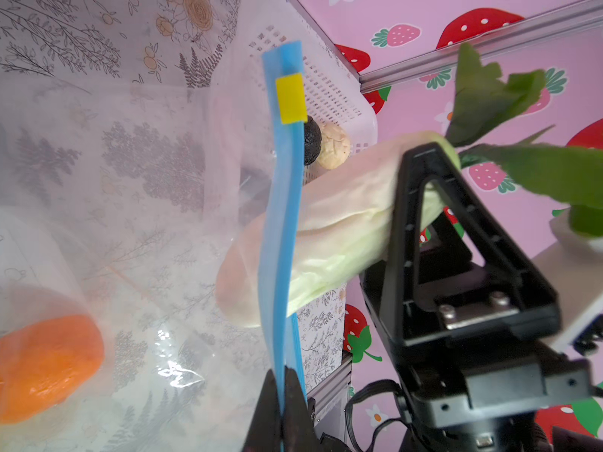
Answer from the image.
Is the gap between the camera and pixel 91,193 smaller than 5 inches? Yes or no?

No.

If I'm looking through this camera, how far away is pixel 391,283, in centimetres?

Around 11.8 centimetres.

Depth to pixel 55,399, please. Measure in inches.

It's about 7.5 inches away.

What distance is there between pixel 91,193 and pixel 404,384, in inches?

It comes to 11.2 inches.

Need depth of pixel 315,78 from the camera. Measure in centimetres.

37.7 centimetres from the camera.

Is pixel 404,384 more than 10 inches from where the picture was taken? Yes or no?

No.

